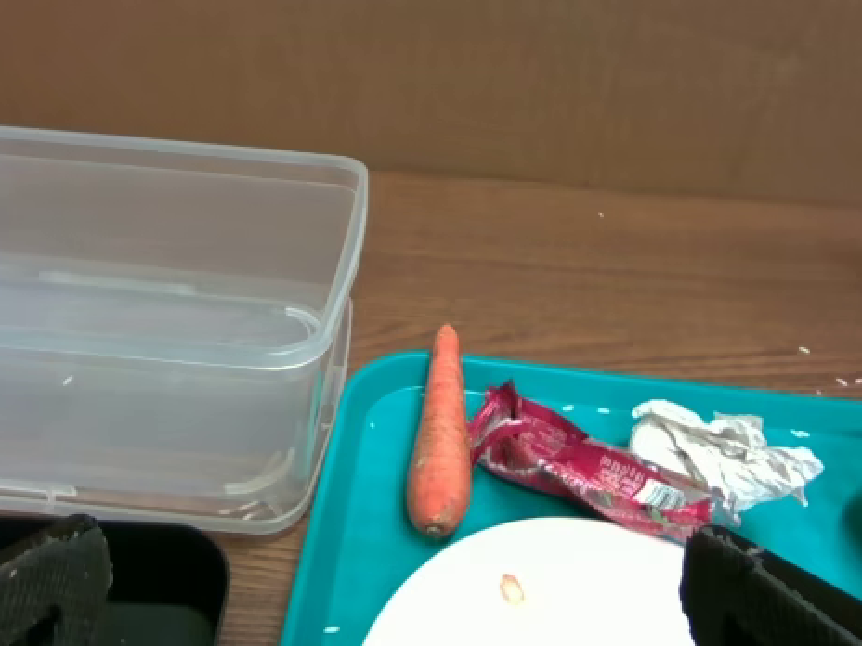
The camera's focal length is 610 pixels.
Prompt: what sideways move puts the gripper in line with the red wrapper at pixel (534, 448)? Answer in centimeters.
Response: Right by 6.6 cm.

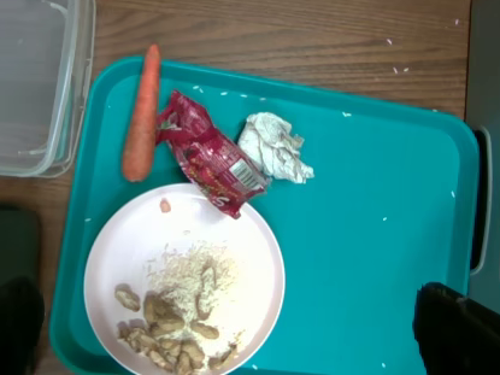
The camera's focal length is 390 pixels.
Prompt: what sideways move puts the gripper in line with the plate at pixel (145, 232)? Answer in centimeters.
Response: Left by 8.1 cm.

